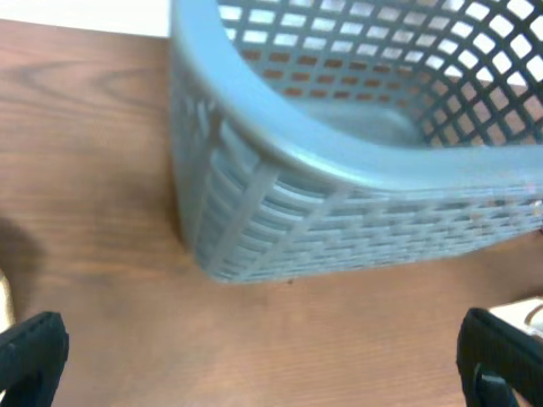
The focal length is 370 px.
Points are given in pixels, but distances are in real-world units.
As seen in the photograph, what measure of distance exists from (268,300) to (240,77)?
0.30 meters

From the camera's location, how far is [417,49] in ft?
1.53

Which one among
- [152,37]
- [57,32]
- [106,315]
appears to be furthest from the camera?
[152,37]

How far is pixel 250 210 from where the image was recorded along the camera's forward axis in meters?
0.19

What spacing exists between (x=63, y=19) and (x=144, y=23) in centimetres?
10.2

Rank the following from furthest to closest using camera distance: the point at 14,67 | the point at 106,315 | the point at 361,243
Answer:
the point at 14,67 → the point at 106,315 → the point at 361,243

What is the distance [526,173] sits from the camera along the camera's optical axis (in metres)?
0.15

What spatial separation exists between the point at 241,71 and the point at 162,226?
28.5 cm

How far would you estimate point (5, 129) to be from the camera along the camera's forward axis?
0.36 metres

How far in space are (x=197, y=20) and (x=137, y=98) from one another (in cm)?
35.7

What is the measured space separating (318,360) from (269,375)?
0.177ft

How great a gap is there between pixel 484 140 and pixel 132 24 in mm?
469

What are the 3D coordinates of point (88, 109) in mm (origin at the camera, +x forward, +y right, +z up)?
(412, -213, 110)

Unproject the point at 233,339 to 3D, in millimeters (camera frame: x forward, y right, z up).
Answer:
(347, -36, -130)

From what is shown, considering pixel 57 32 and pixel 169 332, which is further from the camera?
pixel 57 32

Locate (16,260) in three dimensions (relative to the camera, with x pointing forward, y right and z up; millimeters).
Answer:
(309, -228, -51)

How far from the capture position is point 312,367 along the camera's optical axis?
0.36m

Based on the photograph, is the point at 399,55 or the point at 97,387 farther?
the point at 399,55

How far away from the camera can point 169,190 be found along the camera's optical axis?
399 mm

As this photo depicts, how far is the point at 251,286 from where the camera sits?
380mm

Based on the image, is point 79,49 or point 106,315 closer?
point 106,315

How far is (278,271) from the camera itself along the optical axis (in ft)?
1.10

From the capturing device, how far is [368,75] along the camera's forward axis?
19.27 inches
